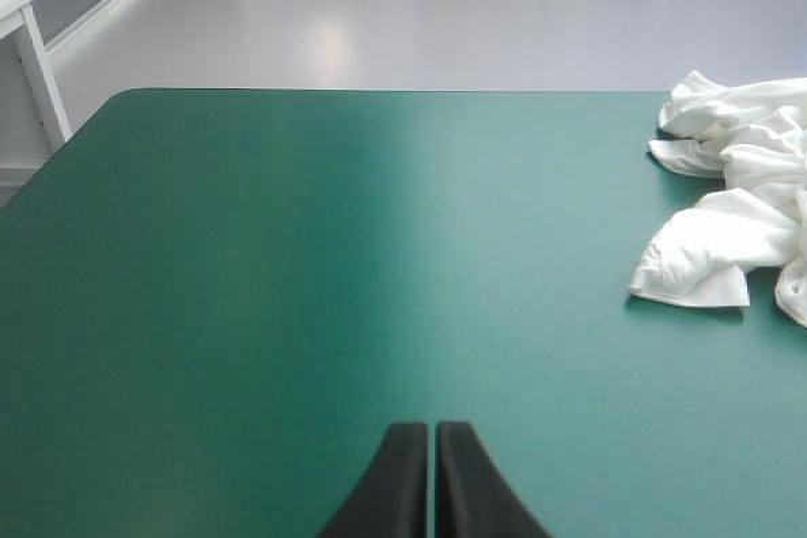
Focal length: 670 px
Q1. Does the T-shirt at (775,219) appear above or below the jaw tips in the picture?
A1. above

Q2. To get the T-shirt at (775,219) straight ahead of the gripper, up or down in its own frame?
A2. down

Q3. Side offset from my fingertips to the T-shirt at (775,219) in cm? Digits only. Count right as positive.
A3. +24.0

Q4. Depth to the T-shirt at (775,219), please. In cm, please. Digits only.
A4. 46.8

